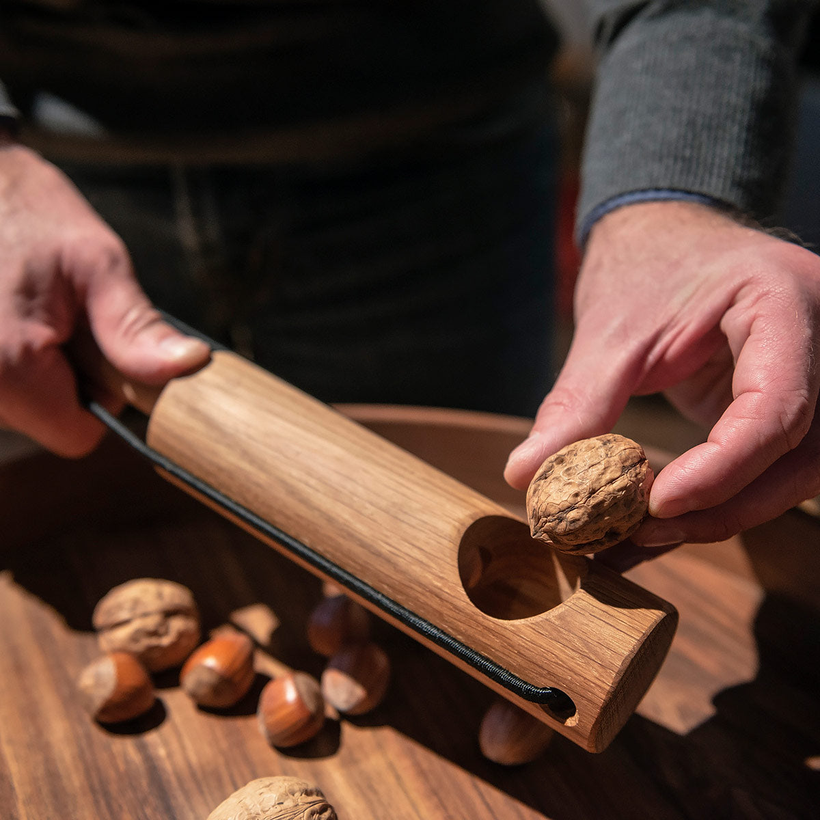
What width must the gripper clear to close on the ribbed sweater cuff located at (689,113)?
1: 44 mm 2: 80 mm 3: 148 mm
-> 2
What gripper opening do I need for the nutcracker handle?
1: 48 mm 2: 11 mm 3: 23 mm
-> 1
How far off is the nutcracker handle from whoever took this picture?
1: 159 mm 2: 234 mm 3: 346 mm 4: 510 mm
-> 3
